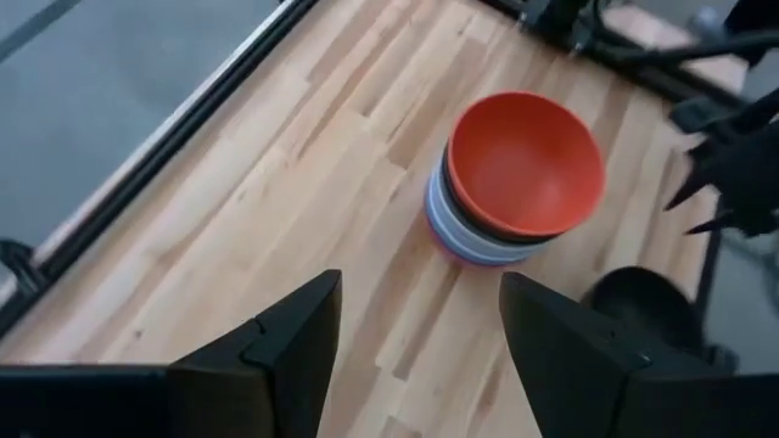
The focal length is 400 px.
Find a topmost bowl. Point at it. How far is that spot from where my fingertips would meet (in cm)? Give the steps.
Where the fingertips would meet: at (428, 291), depth ≈ 11.0 cm
Topmost bowl: at (523, 153), depth ≈ 42.5 cm
Forward = object depth − fingertip depth = 42.5 − 11.0 = 31.5 cm
Right of the fingertips ≈ 13.2 cm
Down from the fingertips ≈ -9.3 cm
Total distance = √(forward² + right² + down²) = √(31.5² + 13.2² + (-9.3)²) = 35.4 cm
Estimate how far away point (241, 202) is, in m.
0.51
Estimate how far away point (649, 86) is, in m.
0.70
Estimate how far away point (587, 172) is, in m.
0.39
